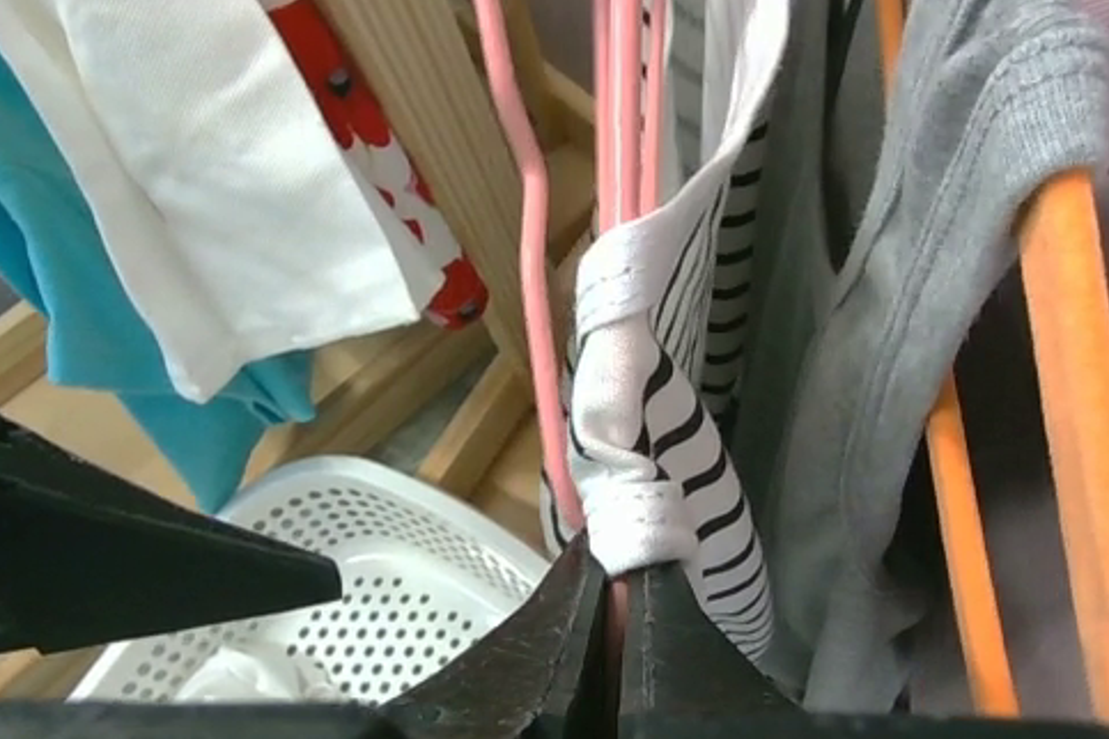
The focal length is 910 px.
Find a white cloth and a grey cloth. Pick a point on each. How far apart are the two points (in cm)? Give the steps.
White cloth: at (251, 246), depth ≈ 27.0 cm
Grey cloth: at (999, 79), depth ≈ 10.6 cm
Gap across the image ≈ 16.2 cm
Depth gap = 27.0 - 10.6 = 16.4 cm
Distance = sqrt(gap across the image^2 + depth gap^2) = sqrt(16.2^2 + 16.4^2) = 23.1 cm
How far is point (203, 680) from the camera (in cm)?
47.7
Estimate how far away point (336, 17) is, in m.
0.29
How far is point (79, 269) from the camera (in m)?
0.33
